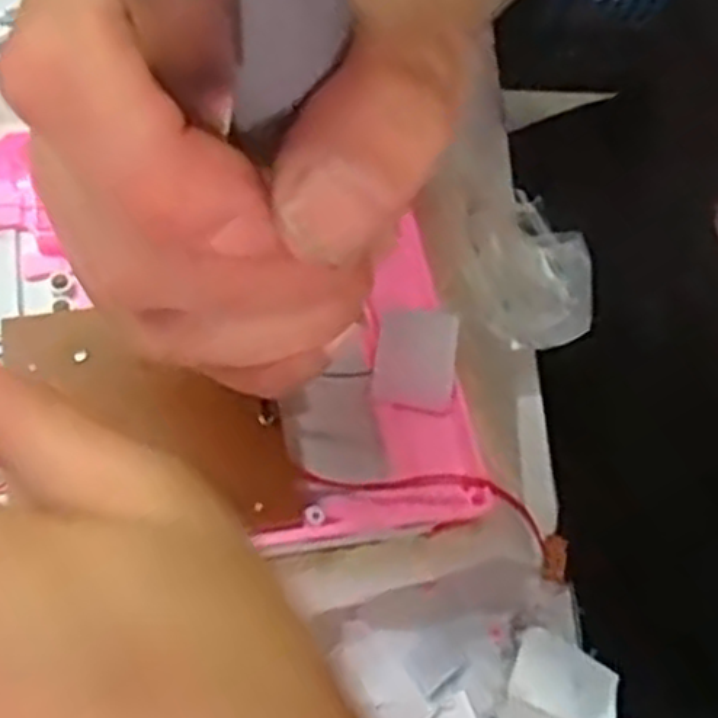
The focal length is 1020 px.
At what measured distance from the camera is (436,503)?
0.271m

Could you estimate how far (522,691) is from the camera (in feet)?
0.961

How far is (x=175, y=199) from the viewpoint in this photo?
0.446ft

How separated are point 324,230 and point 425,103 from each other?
0.077 feet

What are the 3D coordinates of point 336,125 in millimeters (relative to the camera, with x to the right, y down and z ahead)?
(-3, -33, 142)

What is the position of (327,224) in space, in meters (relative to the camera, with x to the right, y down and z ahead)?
(-0.005, -0.019, 0.141)

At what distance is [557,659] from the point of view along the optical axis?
0.978 feet

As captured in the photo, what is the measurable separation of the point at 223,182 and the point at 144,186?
0.011 m

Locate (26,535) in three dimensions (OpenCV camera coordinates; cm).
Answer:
(-4.8, 2.5, 14.5)

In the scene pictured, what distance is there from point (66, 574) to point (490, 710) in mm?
175

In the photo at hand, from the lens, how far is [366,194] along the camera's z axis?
14.2cm

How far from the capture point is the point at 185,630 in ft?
0.492

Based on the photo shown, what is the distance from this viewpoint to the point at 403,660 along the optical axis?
0.290 m

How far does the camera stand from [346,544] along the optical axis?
0.263m

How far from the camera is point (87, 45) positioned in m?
0.129
